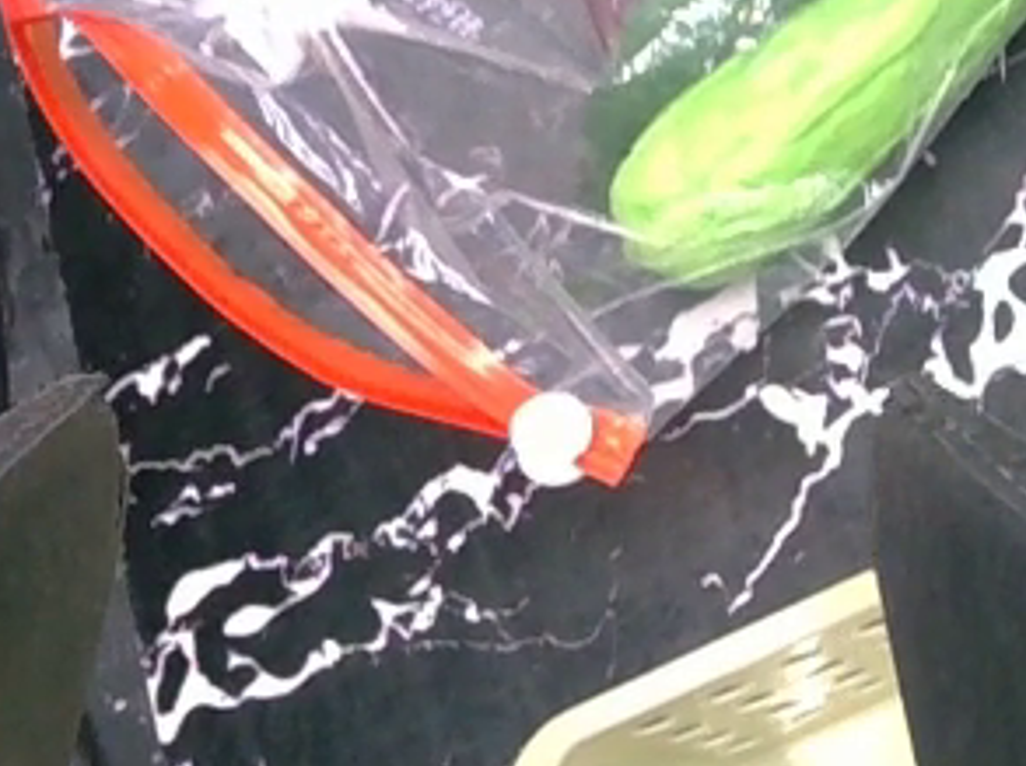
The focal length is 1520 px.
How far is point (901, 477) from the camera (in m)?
0.136
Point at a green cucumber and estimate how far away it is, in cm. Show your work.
Location: (772, 148)
Edges: (798, 16), (899, 159)
Apparent span = √((899 − 798)² + (159 − 16)²) = 175 px
True span ≈ 3.8 cm
Depth = focal length × true span / apparent span = 1520 × 3.8 / 175 = 33.0 cm
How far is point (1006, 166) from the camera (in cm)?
34.8
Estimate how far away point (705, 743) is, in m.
0.299
